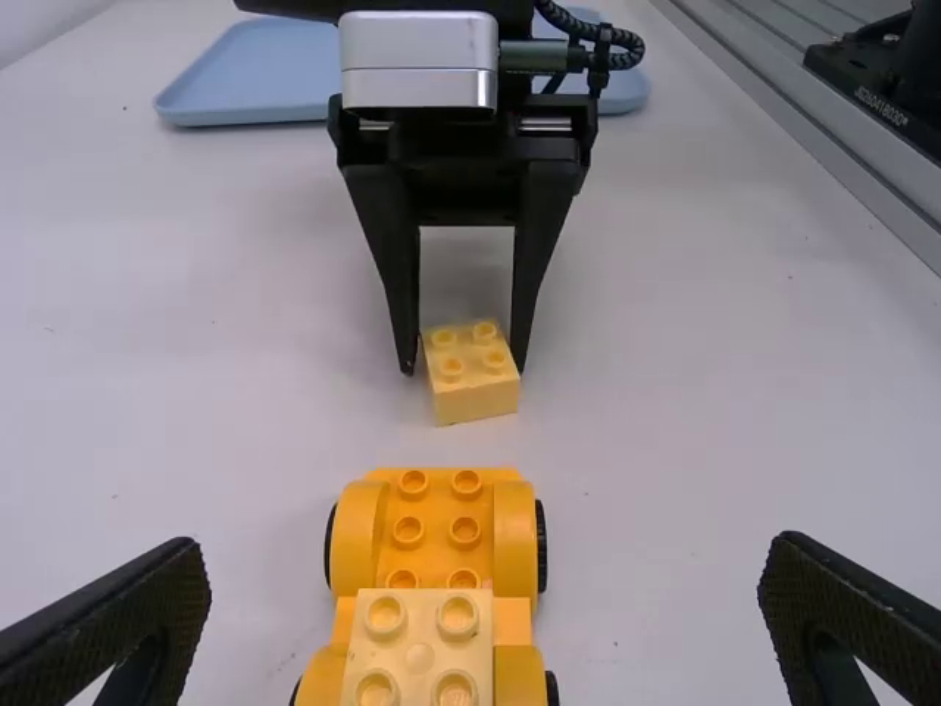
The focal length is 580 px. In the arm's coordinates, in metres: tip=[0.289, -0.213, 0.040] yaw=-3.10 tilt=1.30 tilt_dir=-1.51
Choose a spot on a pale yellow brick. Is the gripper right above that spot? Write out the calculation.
Pale yellow brick: at (419, 656)
Where the gripper would land: (500, 662)
Offset right in the image ≈ -0.017 m
Offset up in the image ≈ 0.001 m
Image right, in the arm's axes = (cos(yaw), sin(yaw)) = (cos(-3.10), sin(-3.10)) = (-0.999, -0.042)
Image up, in the arm's axes = (-sin(yaw), cos(yaw)) = (0.042, -0.999)
Move = offset right × image right + offset up × image up = -0.017 × (-0.999, -0.042) + 0.001 × (0.042, -0.999) = (0.017, 0.000) m
Target = tip + move = (0.289, -0.213) + (0.017, 0.000) = (0.306, -0.213) m
Length of the move = √(0.017² + 0.000²) = 0.017 m
Lined up (within 0.02 m)? 0.017 < 0.02, so yes
